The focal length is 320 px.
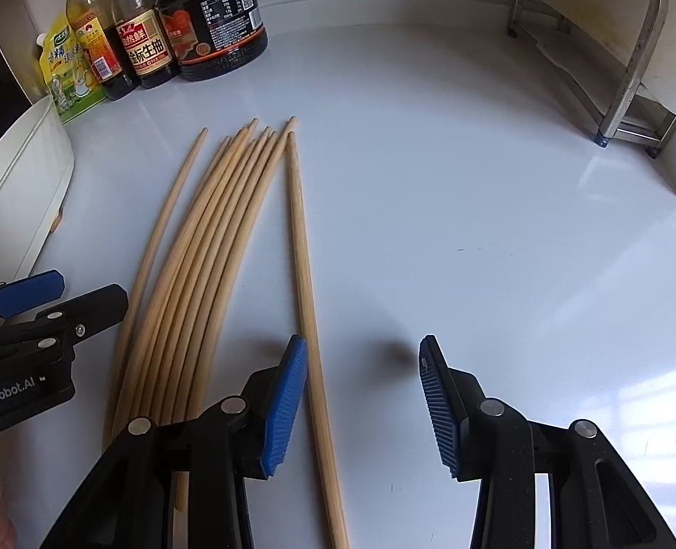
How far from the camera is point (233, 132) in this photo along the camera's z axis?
211 millimetres

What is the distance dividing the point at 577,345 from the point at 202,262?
18.9 cm

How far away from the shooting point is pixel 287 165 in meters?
0.185

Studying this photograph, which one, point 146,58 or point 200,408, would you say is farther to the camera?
point 146,58

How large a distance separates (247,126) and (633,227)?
27.7 cm

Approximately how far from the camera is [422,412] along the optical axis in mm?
116

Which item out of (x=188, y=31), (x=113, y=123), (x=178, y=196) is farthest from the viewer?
(x=113, y=123)

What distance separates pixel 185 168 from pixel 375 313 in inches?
6.35

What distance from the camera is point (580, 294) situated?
12.7 centimetres

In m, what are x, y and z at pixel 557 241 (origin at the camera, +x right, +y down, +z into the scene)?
(0.116, -0.017, 0.141)

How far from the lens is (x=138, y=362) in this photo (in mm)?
130

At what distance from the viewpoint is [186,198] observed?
186 mm

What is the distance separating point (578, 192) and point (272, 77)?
10.22 inches

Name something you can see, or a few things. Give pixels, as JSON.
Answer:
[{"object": "metal rack", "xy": [613, 47]}]

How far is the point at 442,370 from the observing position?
0.306 ft

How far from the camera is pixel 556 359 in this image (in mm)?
116

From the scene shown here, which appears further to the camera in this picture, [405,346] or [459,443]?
[405,346]

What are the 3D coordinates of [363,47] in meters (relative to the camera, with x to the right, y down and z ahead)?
(0.020, -0.221, 0.255)
